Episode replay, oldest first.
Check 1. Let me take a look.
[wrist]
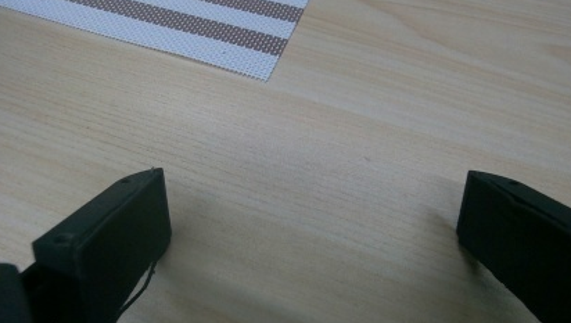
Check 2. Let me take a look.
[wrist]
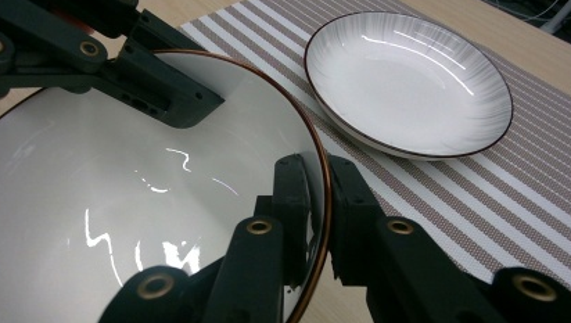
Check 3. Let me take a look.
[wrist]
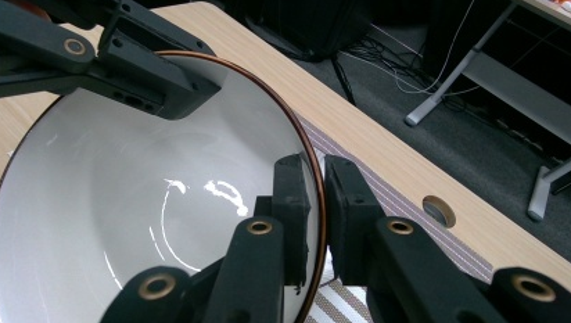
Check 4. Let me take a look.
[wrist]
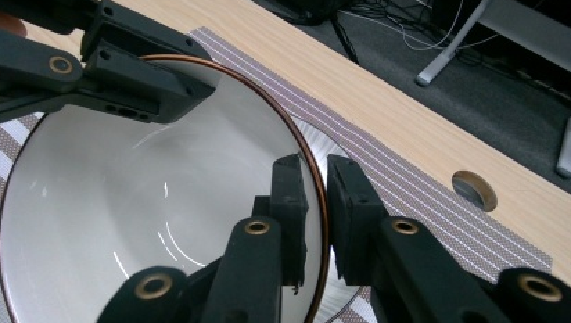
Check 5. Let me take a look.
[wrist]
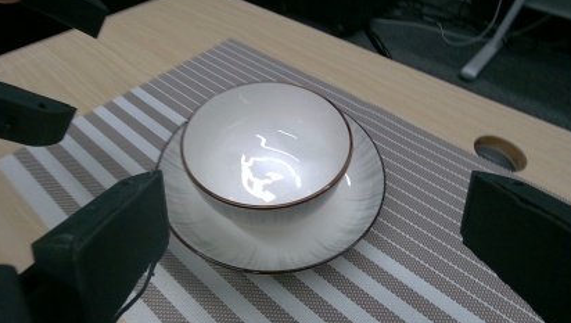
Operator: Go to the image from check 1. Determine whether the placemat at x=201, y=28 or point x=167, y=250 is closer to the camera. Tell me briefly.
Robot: Point x=167, y=250 is nearer the lens.
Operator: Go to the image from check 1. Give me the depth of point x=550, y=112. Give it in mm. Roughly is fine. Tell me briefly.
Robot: Point x=550, y=112 sits about 117 mm away.
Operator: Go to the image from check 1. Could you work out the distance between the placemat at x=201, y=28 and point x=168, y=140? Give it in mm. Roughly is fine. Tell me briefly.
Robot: 60 mm or so.
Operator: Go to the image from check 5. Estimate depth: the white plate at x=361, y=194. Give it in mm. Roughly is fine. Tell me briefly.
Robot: Estimated at 247 mm.
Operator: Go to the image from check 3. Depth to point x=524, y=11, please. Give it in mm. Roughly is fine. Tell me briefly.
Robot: It's 1425 mm away.
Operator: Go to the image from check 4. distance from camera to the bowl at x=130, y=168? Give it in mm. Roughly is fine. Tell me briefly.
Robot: The camera is 134 mm from the bowl at x=130, y=168.
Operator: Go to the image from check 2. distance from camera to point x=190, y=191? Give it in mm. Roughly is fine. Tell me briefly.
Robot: I'd say 147 mm.
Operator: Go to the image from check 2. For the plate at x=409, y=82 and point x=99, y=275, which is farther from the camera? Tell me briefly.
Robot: The plate at x=409, y=82 is the more distant one.
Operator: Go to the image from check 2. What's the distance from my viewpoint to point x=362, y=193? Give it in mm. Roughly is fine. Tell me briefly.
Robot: I'd say 74 mm.
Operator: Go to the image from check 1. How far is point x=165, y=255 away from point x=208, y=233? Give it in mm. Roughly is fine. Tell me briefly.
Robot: ~14 mm
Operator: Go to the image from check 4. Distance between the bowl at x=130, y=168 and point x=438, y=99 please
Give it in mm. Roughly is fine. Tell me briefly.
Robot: I get 1637 mm.
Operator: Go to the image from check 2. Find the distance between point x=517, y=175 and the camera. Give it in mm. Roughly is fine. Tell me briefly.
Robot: The camera is 251 mm from point x=517, y=175.
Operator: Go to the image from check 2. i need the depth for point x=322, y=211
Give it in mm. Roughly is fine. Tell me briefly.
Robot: Somewhere near 77 mm.
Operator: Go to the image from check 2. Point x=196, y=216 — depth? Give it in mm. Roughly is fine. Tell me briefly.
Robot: I'd estimate 143 mm.
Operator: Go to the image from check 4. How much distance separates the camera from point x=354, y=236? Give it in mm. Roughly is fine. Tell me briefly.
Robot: Depth: 66 mm.
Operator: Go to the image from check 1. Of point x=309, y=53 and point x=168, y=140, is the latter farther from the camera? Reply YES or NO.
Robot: NO
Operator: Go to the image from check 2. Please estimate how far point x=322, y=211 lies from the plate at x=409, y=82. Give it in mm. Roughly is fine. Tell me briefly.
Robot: About 258 mm.
